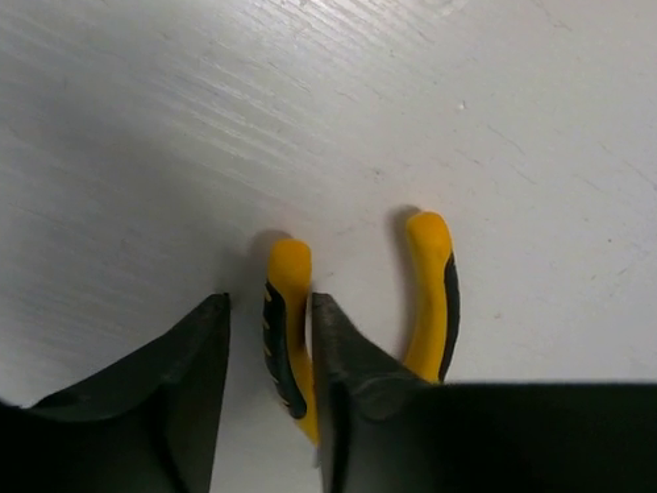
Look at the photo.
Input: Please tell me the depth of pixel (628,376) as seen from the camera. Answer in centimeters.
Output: I'd estimate 21.4 cm.
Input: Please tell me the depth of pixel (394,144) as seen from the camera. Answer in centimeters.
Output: I'd estimate 14.0 cm.
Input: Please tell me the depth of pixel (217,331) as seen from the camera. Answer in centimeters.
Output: I'd estimate 12.8 cm.
